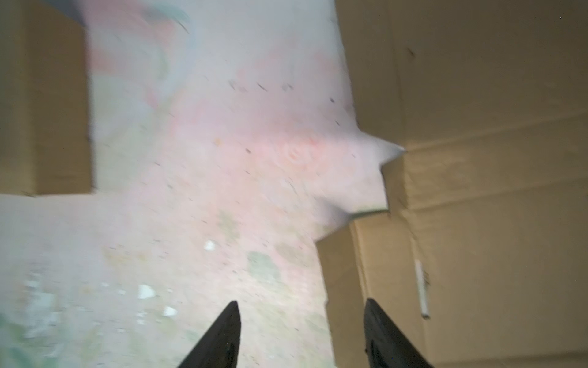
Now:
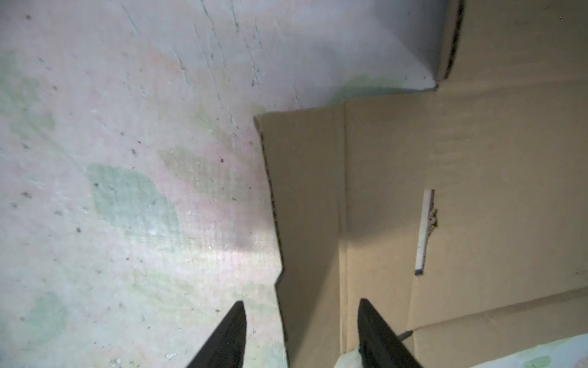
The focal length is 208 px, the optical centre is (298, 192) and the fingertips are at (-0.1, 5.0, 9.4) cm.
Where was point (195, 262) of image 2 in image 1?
[286, 298]
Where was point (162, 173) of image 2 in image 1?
[275, 254]
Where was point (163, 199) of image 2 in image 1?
[274, 266]
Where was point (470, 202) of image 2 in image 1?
[453, 269]
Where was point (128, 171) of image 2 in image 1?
[261, 253]
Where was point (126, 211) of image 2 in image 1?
[259, 271]
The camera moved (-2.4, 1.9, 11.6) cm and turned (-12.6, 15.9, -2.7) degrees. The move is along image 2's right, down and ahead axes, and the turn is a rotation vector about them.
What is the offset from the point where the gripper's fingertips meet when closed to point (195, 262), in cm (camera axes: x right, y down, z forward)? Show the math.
Match in image 1: (286, 298)
Lens distortion: small
Without the rotation = (286, 298) rotated by (12.6, -15.9, 2.7) degrees = (225, 247)
Shift in x = 225 − 195 = 30 px
Pixels from centre = 225 − 298 = -73 px
Depth = (focal length × move right − pixels from centre × move ahead) / shift = (208 × (-2.4) − (-73) × 11.6) / 30 = (-499.2 − (-846.8)) / 30 = 347.6 / 30 = 11.6 cm
Right of the camera ≈ -5.8 cm
Down from the camera ≈ 3.7 cm
Offset = (right, down, depth) − fingertips = (-5.8, 3.7, 11.6) − (-0.1, 5.0, 9.4) = (-5.7, -1.3, 2.2) cm
If I closed now, would that point be between the fingertips? no
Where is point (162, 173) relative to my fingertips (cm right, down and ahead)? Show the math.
Match in image 1: (275, 254)
Lens distortion: small
Without the rotation = (275, 254) rotated by (12.6, -15.9, 2.7) degrees = (213, 206)
Shift in x = 213 − 162 = 51 px
Pixels from centre = 213 − 298 = -85 px
Depth = (focal length × move right − pixels from centre × move ahead) / shift = (208 × (-2.4) − (-85) × 11.6) / 51 = (-499.2 − (-986)) / 51 = 486.8 / 51 = 9.5 cm
Right of the camera = (x − centre x) × depth / focal length = (162 − 298) × 9.5 / 208 = -6.2 cm
Down from the camera = (y − centre y) × depth / focal length = (173 − 192) × 9.5 / 208 = -0.9 cm
Offset = (right, down, depth) − fingertips = (-6.2, -0.9, 9.5) − (-0.1, 5.0, 9.4) = (-6.1, -5.9, 0.1) cm
If I closed now, would that point be between the fingertips? no
